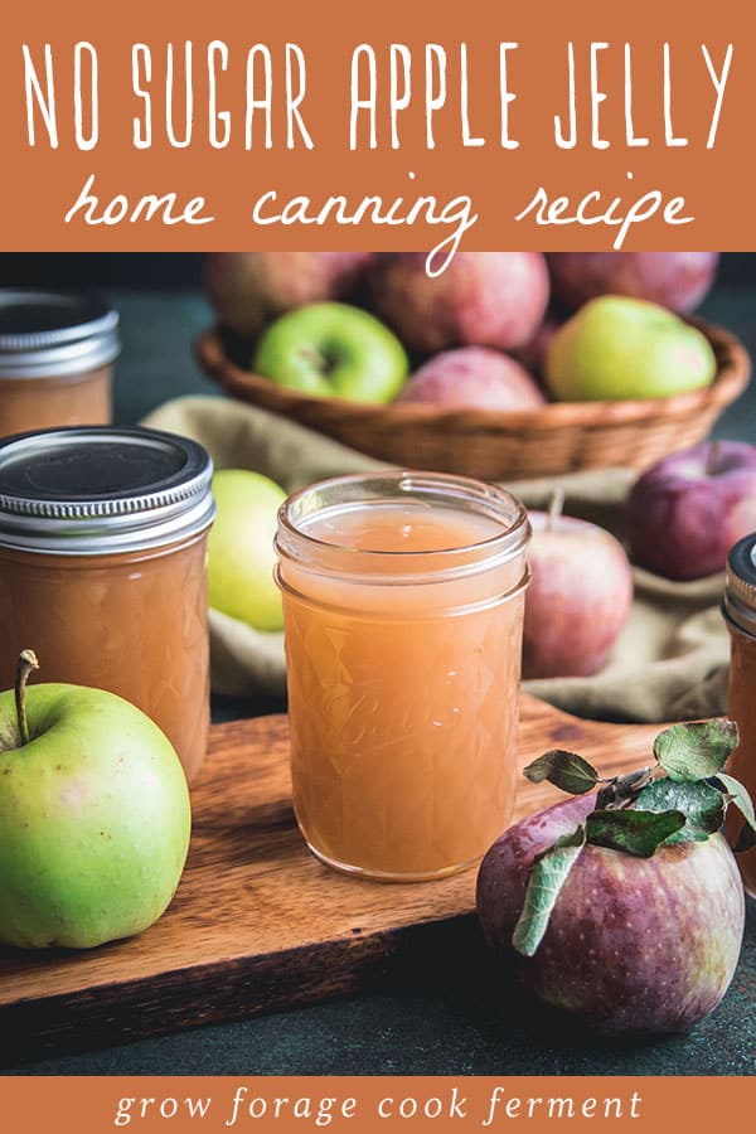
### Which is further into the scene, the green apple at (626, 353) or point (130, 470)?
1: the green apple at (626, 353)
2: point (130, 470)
1: the green apple at (626, 353)

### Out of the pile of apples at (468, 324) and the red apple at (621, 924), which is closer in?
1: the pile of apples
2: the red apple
2: the red apple

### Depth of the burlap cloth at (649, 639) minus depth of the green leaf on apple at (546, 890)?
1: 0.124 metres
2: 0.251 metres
2: 0.251 metres

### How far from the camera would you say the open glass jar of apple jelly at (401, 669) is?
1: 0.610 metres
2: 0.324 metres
1: 0.610 metres

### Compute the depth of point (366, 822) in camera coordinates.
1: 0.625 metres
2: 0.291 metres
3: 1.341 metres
1: 0.625 metres

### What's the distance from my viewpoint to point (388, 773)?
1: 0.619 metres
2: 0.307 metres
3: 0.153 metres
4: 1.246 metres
1: 0.619 metres

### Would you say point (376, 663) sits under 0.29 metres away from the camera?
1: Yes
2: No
2: No

